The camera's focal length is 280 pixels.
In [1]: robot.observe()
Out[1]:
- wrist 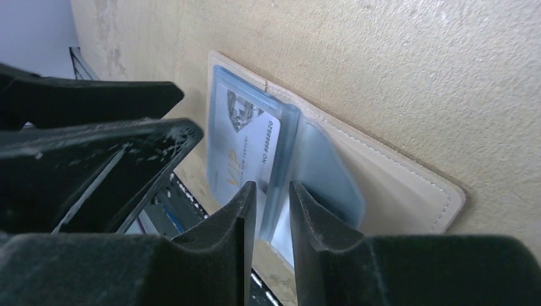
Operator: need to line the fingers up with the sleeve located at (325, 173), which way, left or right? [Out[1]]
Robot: Right, that's it.
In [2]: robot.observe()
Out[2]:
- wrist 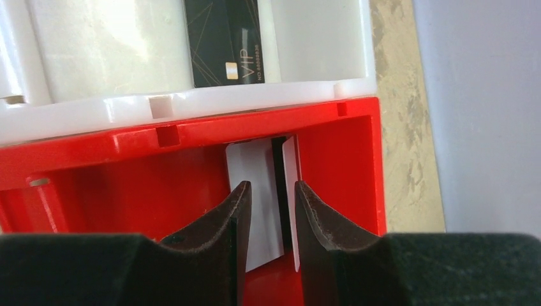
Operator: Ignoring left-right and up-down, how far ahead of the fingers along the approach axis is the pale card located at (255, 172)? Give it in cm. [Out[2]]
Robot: Approx. 2.6 cm.
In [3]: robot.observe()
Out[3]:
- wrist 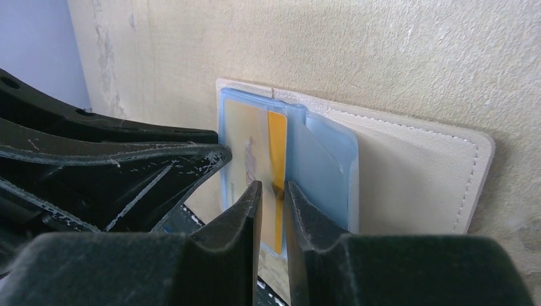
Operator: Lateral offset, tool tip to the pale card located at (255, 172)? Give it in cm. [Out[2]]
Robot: 1.2 cm left, roughly.
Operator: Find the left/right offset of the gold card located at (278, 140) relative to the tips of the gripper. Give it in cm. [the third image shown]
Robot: For the gold card located at (278, 140): 0.3 cm right.
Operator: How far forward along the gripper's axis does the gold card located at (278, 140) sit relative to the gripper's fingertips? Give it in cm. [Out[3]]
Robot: Approximately 1.9 cm.
